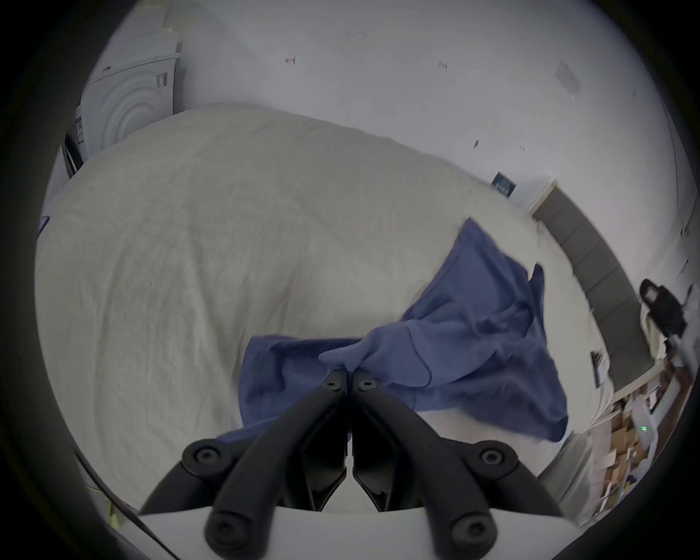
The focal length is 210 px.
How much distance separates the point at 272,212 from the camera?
0.855 ft

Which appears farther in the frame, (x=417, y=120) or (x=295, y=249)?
(x=417, y=120)

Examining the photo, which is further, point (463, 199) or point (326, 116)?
point (326, 116)

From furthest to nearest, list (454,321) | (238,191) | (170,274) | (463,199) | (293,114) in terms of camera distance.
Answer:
(293,114) → (463,199) → (238,191) → (454,321) → (170,274)

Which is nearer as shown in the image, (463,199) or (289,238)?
(289,238)

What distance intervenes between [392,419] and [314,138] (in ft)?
2.11

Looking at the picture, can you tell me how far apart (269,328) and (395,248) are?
8.02 inches

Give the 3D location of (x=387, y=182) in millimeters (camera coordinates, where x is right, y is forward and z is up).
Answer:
(82, 428, 222)

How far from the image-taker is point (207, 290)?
17.5 cm

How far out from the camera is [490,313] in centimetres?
27.8

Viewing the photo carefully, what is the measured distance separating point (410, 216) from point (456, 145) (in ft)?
2.78

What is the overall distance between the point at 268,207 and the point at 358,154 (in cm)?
36.4

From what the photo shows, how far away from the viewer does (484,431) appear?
0.17 metres

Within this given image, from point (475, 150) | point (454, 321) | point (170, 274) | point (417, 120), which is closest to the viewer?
point (170, 274)

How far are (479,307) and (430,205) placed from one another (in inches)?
10.19

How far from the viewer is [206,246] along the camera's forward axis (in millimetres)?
200

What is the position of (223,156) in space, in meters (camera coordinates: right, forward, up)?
(-0.253, 0.314, 0.249)

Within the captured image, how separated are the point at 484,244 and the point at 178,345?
524mm

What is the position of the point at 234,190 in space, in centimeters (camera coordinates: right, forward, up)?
(-17.7, 26.4, 13.7)

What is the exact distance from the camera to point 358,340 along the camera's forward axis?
0.19 m

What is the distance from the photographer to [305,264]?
0.755 feet

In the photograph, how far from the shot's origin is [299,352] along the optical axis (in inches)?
6.62

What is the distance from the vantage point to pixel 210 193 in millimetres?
247
